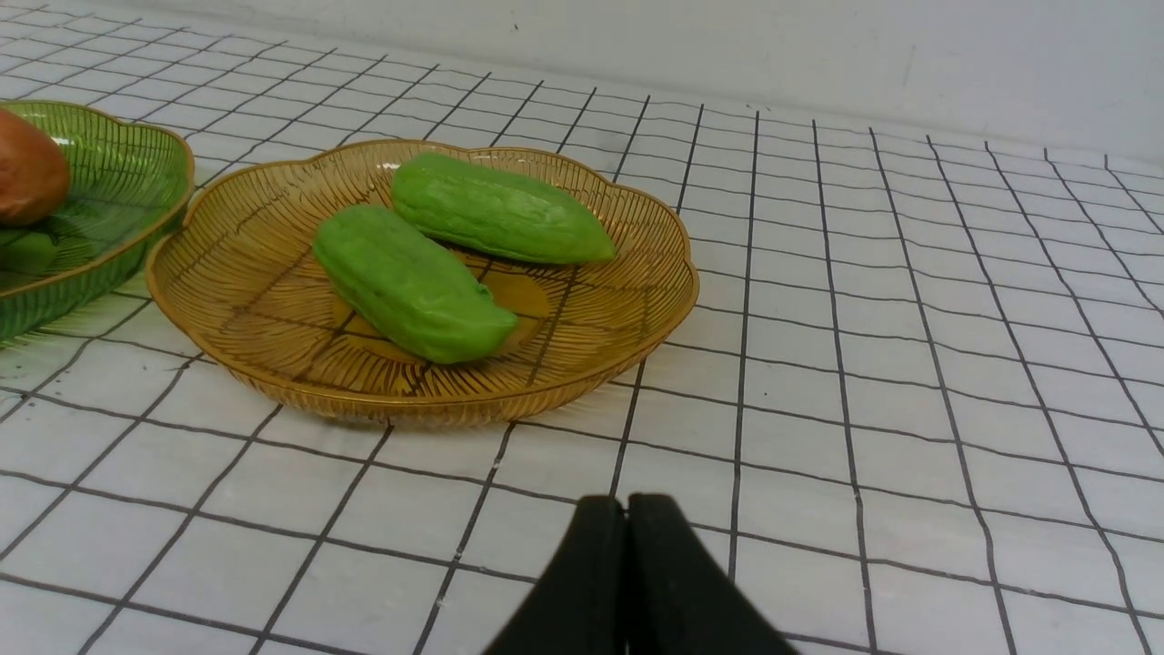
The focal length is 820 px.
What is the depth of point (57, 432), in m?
0.33
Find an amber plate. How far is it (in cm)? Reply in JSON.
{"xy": [240, 287], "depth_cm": 40.5}
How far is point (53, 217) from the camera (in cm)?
45.4
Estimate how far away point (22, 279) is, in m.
0.41
